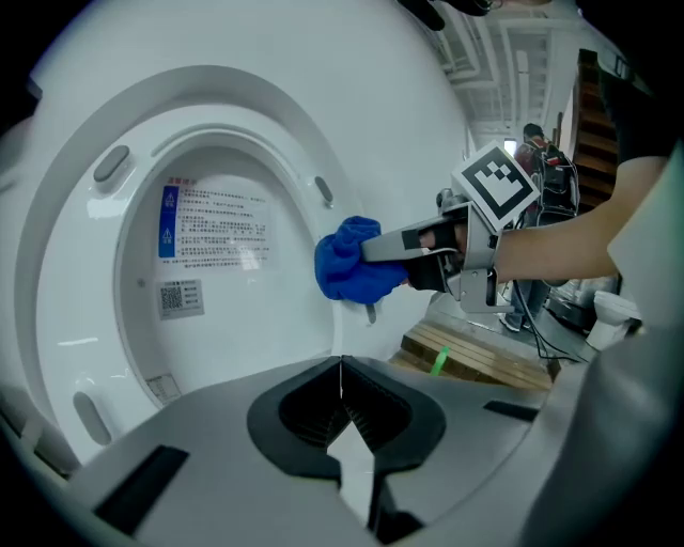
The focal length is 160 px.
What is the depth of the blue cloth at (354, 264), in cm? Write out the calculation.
Actual size ~ 9.3 cm
Edges: (336, 232), (376, 302)
Apparent size = sqrt((376 - 336)**2 + (302 - 232)**2) = 81 px
Distance from the camera = focal length * actual size / apparent size = 160 * 9.3 / 81 = 18.4 cm
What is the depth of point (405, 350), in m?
0.951
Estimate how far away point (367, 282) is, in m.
0.185
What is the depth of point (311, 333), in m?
0.262
